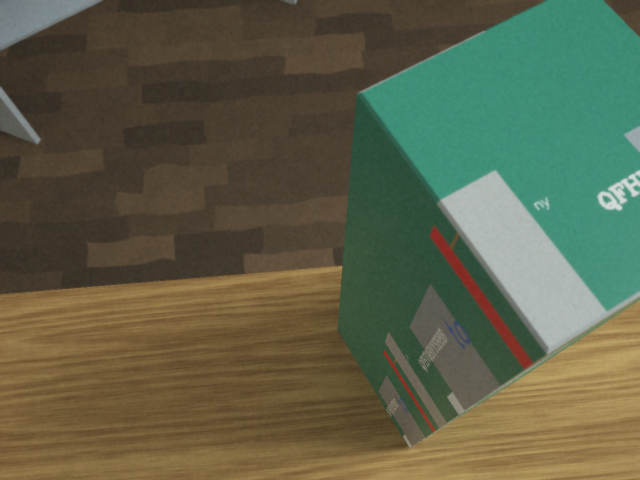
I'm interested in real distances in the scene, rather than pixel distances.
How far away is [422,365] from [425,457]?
122 mm

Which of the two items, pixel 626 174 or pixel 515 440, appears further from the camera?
pixel 515 440

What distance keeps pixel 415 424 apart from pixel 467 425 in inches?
2.37

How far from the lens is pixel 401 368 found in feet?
0.80

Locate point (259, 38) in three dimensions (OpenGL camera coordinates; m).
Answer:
(-0.145, 0.484, -1.528)

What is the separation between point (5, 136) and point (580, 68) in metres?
1.50

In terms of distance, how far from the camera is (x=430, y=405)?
0.751ft

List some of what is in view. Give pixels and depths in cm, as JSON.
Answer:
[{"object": "box", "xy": [492, 209], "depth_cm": 13.3}]

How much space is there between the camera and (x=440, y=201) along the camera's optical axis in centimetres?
13.4

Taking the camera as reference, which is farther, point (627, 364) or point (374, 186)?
point (627, 364)

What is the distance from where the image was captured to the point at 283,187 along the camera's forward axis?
4.498 ft

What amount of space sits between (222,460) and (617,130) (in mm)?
245

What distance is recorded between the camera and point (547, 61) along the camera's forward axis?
148mm

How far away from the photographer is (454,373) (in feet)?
0.60

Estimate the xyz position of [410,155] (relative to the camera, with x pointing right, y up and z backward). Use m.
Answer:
(0.020, 0.018, -0.138)

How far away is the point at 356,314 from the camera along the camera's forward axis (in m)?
0.27

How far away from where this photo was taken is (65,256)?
1.31 metres

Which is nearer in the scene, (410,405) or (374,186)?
(374,186)
